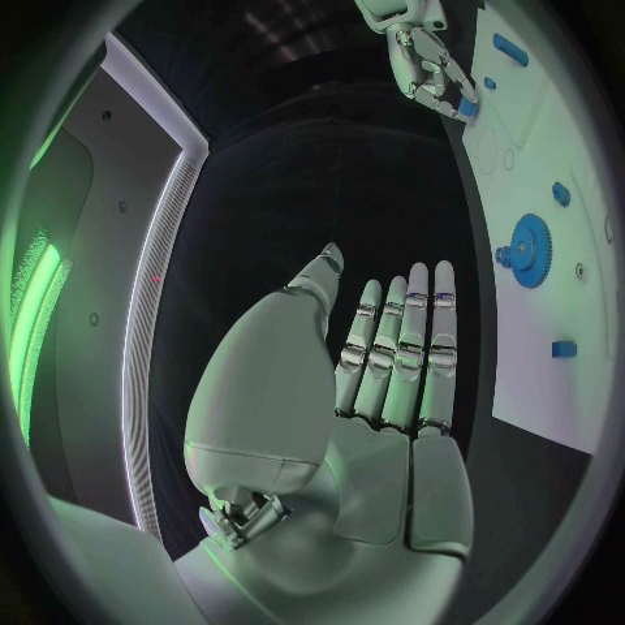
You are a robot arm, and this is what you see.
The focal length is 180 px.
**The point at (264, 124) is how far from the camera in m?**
about 0.829m

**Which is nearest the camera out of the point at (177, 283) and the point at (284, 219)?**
the point at (284, 219)

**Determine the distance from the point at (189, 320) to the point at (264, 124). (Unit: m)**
about 1.010m

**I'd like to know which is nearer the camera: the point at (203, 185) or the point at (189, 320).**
the point at (189, 320)

